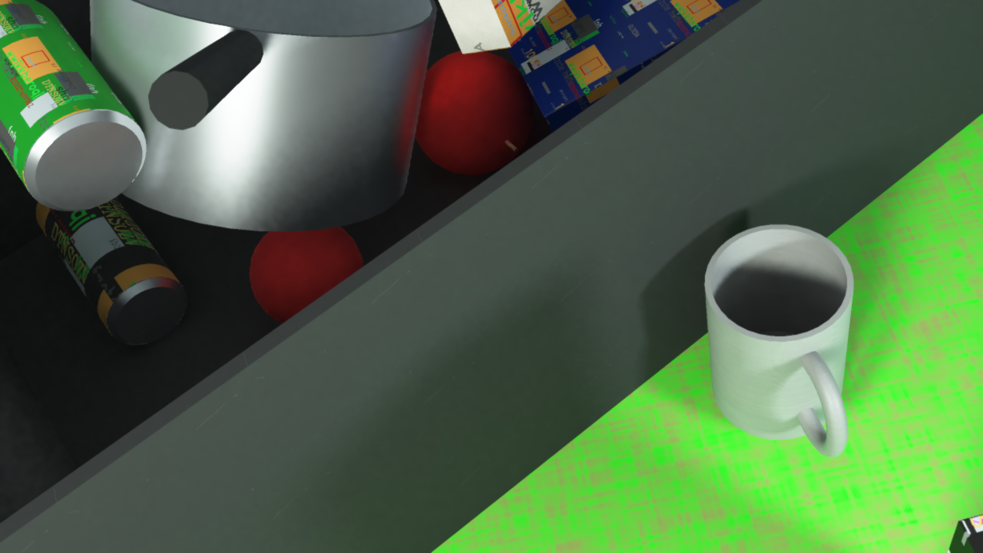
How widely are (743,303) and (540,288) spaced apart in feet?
0.494

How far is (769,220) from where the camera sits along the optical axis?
61.3cm

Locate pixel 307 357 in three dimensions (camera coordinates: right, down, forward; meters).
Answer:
(-0.073, 0.032, 0.441)

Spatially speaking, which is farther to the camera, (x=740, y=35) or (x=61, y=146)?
(x=61, y=146)

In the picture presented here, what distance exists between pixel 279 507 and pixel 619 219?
203 millimetres

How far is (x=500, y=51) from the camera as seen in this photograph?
2.701 ft

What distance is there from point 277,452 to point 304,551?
81 mm

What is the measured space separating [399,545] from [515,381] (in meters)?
0.110

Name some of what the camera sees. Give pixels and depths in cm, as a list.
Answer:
- can (117, 270): 69.3 cm
- pot (282, 120): 59.2 cm

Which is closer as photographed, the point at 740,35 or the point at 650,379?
the point at 740,35

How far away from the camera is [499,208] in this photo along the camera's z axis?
1.508 ft

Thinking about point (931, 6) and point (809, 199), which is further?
point (809, 199)

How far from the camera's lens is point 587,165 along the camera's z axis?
47.9cm

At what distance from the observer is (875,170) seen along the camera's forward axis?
658 mm

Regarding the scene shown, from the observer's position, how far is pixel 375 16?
0.737 metres

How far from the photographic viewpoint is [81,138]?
0.570 meters

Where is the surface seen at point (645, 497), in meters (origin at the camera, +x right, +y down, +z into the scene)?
(0.083, 0.119, 0.596)

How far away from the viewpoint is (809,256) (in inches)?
22.37
